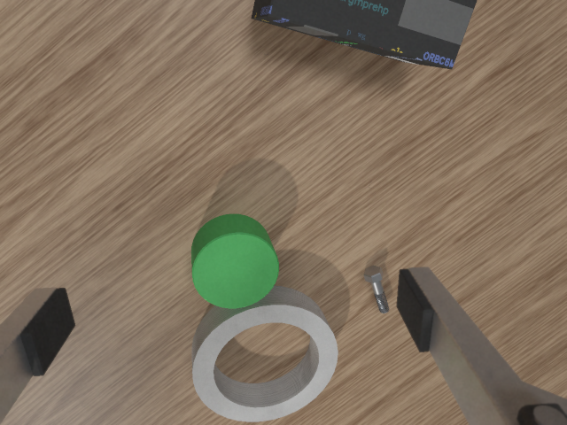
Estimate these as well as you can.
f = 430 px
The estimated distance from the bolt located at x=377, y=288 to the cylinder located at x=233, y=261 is 11.8 cm.
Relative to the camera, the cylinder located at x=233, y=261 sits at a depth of 25.8 cm.
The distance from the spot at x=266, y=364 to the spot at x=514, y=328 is 22.2 cm.
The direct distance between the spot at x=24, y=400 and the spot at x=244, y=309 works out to 17.0 cm.
